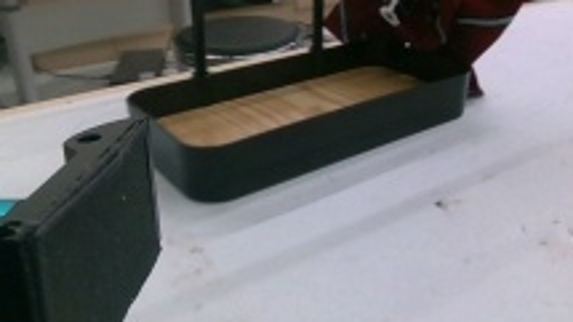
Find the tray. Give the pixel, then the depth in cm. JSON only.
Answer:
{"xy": [291, 155], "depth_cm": 29.4}

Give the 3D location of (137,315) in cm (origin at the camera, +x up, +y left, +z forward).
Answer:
(-5.5, 5.3, 21.7)

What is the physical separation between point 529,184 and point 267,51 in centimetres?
107.8

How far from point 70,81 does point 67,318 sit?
2.516 meters

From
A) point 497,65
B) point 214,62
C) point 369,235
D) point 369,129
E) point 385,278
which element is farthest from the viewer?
point 214,62

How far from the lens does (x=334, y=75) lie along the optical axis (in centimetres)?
41.1

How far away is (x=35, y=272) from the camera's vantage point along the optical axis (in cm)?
6.5

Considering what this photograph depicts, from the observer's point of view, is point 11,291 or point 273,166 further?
point 273,166

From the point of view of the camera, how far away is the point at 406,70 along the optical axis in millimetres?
413

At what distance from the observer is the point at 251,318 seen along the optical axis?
0.699ft

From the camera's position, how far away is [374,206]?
0.905ft

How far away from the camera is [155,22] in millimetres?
2024

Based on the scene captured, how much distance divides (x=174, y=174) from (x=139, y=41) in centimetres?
227.4

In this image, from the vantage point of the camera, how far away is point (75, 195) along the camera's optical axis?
73 millimetres

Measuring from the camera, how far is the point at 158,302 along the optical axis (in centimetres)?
22.3

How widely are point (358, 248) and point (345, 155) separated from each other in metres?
0.081

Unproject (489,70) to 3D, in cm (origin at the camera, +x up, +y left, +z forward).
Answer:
(7.2, -16.1, 44.7)

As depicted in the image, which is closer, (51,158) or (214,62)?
(51,158)
